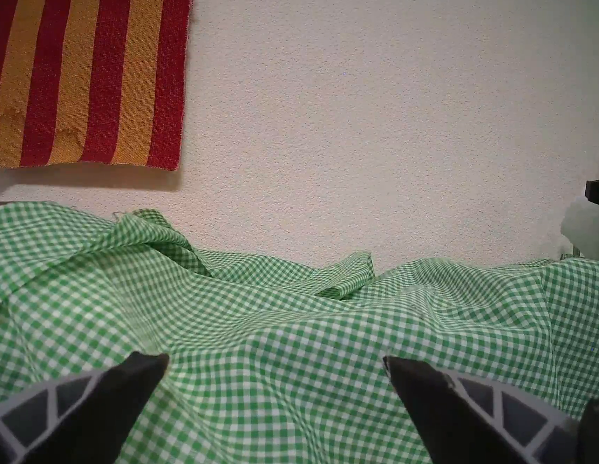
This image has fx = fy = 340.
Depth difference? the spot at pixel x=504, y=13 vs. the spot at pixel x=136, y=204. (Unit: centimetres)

9.8

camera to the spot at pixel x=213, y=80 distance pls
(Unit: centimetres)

50.2

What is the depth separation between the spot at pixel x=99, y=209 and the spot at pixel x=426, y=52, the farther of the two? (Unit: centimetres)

7.9

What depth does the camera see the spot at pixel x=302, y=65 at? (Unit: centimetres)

52.3

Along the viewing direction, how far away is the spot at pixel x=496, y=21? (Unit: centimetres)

58.0

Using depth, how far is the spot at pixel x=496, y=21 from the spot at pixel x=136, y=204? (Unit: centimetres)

68.8

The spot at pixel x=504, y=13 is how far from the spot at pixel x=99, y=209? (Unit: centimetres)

77.2

